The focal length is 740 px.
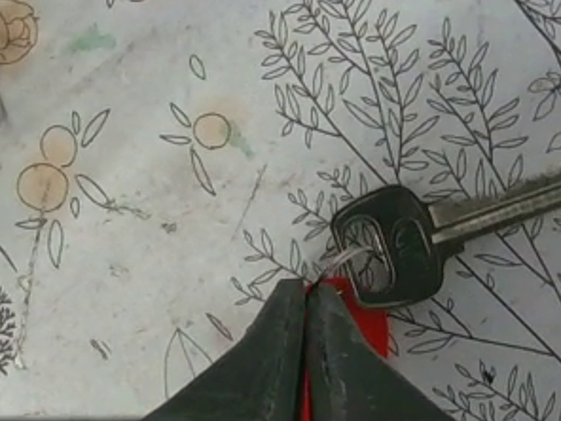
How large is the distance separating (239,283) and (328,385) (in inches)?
2.70

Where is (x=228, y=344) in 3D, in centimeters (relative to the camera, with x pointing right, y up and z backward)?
(-1.1, -2.9, -15.9)

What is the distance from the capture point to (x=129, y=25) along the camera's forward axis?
0.550 feet

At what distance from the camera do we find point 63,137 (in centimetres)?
17.0

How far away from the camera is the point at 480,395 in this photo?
14.8 cm

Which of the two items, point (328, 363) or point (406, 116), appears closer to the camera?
point (328, 363)

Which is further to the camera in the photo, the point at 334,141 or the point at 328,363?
the point at 334,141

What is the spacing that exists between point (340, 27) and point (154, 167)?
0.166ft

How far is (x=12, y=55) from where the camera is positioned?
17.3 cm

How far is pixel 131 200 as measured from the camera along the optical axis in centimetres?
16.6

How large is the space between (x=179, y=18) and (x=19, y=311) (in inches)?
2.96

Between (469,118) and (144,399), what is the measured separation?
3.60 inches

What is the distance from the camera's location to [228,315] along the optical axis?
0.160 metres

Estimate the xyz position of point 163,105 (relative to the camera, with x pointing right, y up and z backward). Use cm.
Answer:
(-2.6, 2.3, -16.5)

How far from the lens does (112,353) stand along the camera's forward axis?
6.49 inches

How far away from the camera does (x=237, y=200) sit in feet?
0.526

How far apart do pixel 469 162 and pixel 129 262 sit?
0.076 metres

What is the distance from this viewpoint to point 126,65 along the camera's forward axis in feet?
0.549

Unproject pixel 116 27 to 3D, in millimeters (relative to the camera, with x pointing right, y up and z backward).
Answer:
(-37, 41, -168)

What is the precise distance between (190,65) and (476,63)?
61 mm
